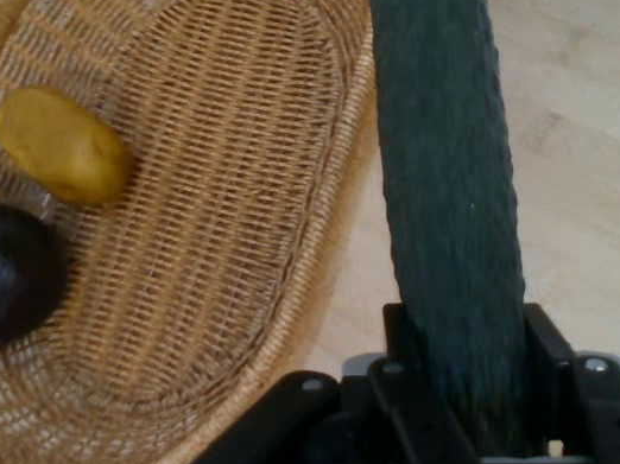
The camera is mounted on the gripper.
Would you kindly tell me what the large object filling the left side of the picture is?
A wicker basket.
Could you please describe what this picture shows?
A black gripper holds a long dark green cucumber over a light wooden surface, beside a wicker basket containing a yellow-brown potato-like item and a dark, rounded item.
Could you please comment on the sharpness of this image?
The image is a little soft and grainy, but the main objects are still clear.
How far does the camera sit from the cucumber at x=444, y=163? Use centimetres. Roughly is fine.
16 cm
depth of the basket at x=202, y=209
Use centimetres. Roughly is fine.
43 cm
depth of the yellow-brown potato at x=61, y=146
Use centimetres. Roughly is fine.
41 cm
